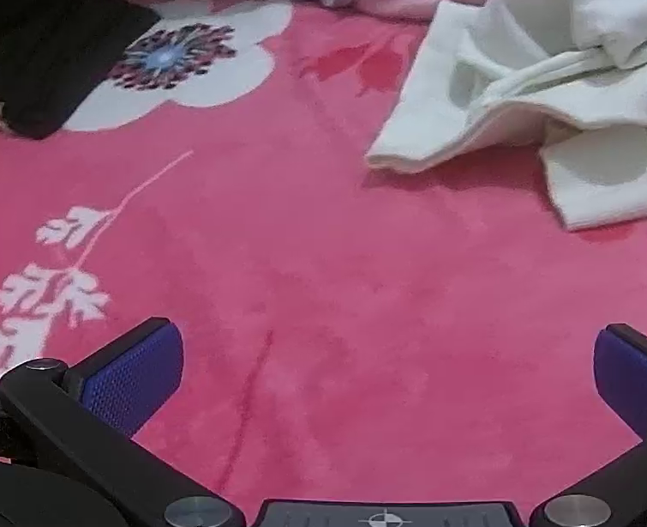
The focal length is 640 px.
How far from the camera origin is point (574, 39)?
1.056ft

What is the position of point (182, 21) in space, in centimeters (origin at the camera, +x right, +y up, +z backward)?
(-14.5, 23.5, -59.6)

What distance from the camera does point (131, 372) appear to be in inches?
4.84

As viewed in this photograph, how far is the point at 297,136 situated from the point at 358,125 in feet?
0.127

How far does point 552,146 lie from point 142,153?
25.4 cm

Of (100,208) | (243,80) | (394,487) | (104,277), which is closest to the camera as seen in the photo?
(394,487)

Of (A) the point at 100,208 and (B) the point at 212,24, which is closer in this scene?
(A) the point at 100,208

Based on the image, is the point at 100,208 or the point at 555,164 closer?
the point at 555,164

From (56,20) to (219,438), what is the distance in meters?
0.448

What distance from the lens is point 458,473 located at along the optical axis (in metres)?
0.206

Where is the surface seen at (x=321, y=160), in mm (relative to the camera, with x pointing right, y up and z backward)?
(-1, 60, -369)

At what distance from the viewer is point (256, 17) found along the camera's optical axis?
0.566 metres

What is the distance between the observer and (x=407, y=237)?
0.997ft

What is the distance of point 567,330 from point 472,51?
0.207m

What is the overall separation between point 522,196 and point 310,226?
108mm

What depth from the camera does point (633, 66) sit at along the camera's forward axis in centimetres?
30.3

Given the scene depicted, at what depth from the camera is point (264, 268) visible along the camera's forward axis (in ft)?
0.981

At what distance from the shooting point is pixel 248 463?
0.726 ft

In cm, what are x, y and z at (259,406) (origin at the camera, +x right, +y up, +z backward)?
(-2.5, -5.4, -23.9)

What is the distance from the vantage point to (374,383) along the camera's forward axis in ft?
0.791

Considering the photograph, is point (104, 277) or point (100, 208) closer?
point (104, 277)

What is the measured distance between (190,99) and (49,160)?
11.6cm

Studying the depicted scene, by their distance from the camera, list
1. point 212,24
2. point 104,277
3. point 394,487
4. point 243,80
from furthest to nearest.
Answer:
point 212,24
point 243,80
point 104,277
point 394,487
